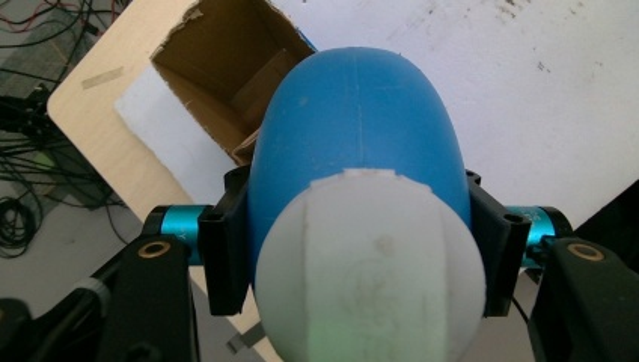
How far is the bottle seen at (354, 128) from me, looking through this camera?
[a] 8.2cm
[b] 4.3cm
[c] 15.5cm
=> [a] 8.2cm
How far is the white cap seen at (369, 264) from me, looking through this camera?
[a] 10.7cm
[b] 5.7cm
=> [b] 5.7cm
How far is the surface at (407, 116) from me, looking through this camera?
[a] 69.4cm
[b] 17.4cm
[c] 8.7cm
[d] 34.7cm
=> [c] 8.7cm
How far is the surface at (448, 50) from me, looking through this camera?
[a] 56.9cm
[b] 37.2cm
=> [b] 37.2cm
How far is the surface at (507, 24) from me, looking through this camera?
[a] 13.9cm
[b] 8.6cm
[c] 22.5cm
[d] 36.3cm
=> [d] 36.3cm
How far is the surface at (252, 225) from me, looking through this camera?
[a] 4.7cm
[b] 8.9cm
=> [b] 8.9cm
